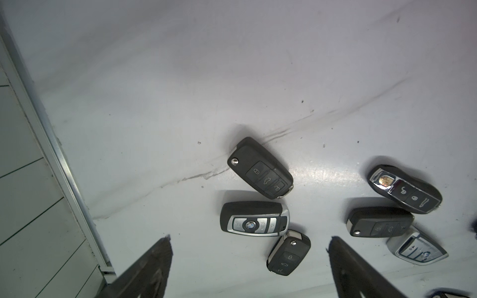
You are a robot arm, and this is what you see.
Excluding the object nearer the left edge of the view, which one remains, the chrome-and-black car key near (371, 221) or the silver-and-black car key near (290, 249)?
The chrome-and-black car key.
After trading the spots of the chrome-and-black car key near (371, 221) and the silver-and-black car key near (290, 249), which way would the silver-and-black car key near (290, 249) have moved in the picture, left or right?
Right.
